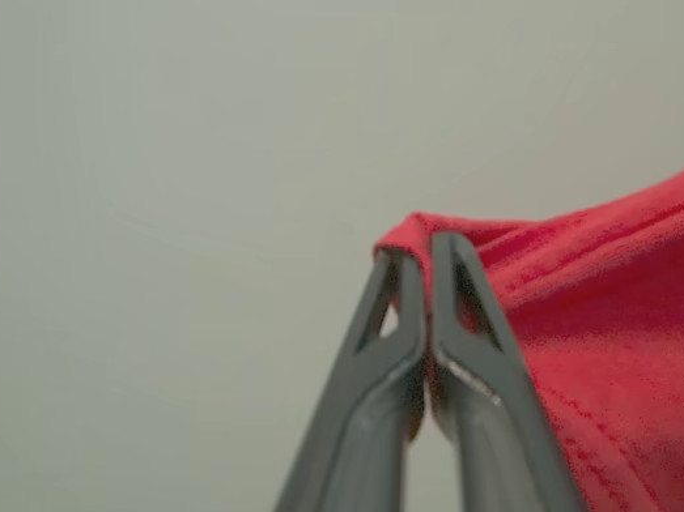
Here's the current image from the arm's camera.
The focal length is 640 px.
Operator: If I'm looking through this camera, how far away is the surface at <59, 200>?
Robot: 451 millimetres.
Operator: what depth is the surface at <212, 449> at
Robot: 470 millimetres.
Operator: I want to know how far the surface at <255, 128> is from the camera.
Robot: 439 millimetres.
